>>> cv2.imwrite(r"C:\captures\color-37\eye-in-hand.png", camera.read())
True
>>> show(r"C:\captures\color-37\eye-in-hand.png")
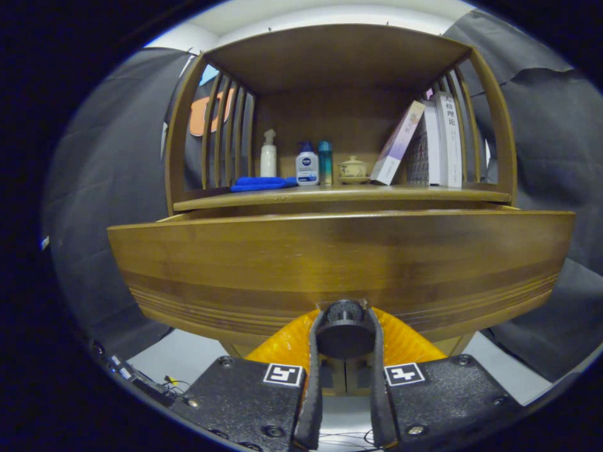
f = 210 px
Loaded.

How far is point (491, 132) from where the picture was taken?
51.4 cm
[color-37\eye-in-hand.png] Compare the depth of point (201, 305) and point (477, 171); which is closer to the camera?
Point (201, 305)
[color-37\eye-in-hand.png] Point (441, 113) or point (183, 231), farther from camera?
Point (441, 113)
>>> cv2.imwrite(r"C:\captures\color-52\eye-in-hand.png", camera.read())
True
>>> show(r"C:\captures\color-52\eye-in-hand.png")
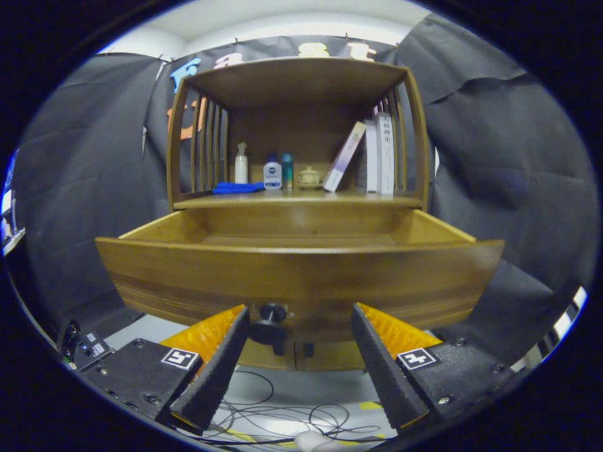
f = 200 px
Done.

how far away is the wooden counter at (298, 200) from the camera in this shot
36.1 cm
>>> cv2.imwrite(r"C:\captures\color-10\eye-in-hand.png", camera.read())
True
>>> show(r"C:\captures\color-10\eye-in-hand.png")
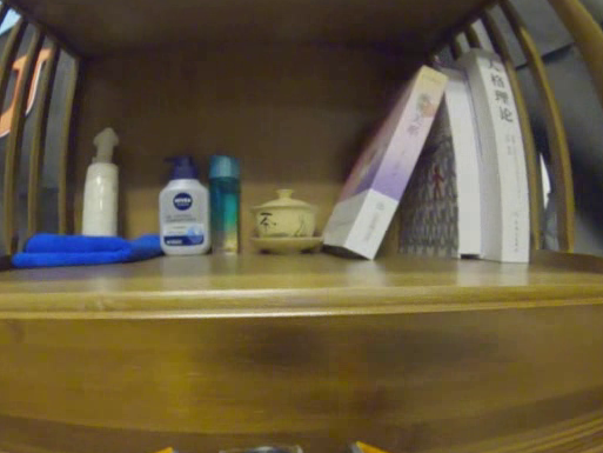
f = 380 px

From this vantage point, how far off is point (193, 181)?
43.7 cm
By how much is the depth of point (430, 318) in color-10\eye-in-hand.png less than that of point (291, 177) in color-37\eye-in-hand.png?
43.3 cm
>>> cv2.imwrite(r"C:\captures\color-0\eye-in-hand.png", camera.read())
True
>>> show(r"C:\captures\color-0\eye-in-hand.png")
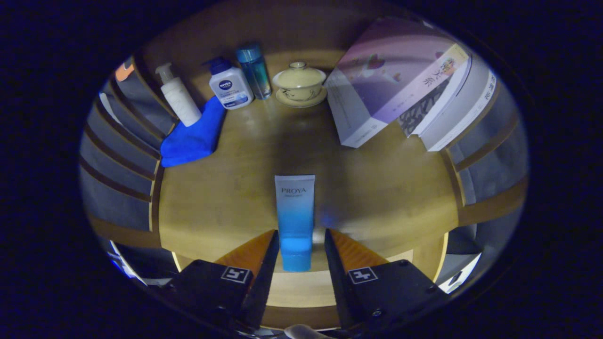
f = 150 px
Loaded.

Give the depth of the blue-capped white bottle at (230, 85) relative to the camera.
17.8 cm
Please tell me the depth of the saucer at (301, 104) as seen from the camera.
21.6 cm
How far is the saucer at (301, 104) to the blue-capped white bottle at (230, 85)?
12.5 cm
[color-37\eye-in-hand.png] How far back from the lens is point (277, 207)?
27.4 cm
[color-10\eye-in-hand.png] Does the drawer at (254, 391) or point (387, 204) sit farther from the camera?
Point (387, 204)
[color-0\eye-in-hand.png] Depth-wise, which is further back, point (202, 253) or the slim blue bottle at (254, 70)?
The slim blue bottle at (254, 70)
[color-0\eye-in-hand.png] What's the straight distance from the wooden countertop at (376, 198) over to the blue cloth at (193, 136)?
30.0 cm
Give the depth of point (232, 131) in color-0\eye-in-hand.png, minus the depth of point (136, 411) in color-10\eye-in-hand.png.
10.2 cm
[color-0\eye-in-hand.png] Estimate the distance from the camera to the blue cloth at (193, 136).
19.9 cm
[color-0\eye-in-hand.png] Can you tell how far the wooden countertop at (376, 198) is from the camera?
16.8 cm
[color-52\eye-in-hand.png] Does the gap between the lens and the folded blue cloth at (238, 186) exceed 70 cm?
No
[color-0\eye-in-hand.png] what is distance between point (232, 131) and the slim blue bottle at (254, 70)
12.4 cm
